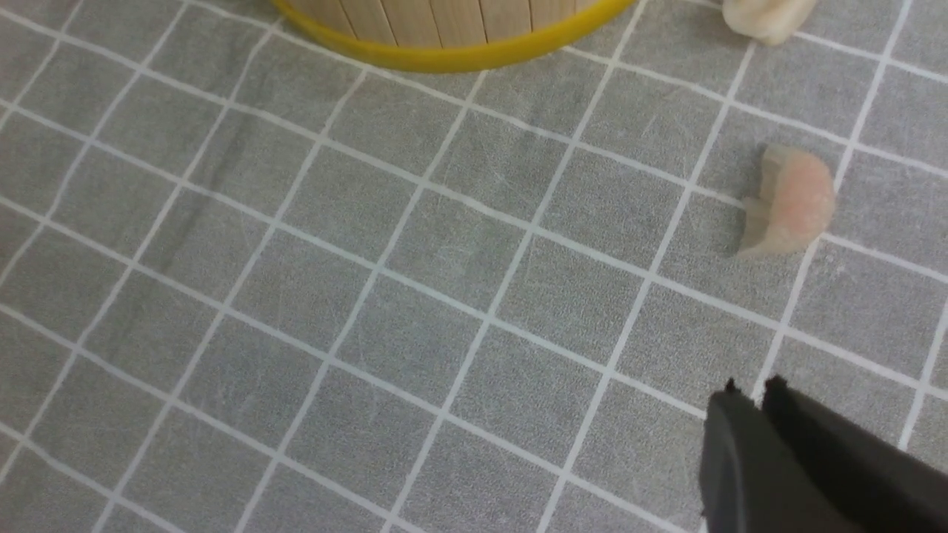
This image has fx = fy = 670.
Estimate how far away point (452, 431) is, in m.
0.24
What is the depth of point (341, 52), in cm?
29.6
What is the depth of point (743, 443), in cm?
9.2
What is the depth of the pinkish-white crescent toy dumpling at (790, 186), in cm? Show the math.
Physical size ≈ 3.9 cm
Endpoints: (783, 253), (795, 149)
Size in the image = √((795 - 783)² + (253 - 149)²) = 105 px
Distance from the camera = focal length × physical size / size in the image = 670 × 3.9 / 105 = 24.9 cm
